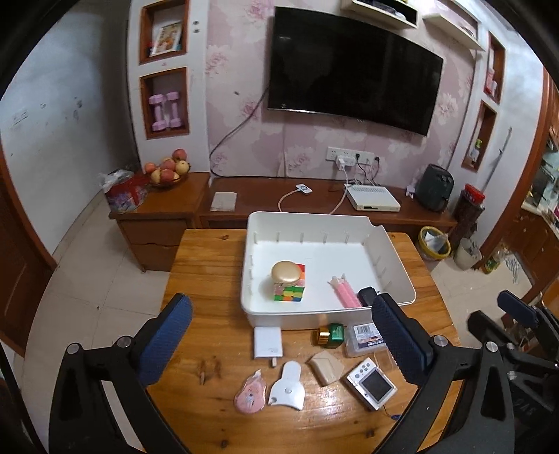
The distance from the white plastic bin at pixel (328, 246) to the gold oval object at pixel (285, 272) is 8 inches.
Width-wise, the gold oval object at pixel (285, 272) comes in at 2 inches.
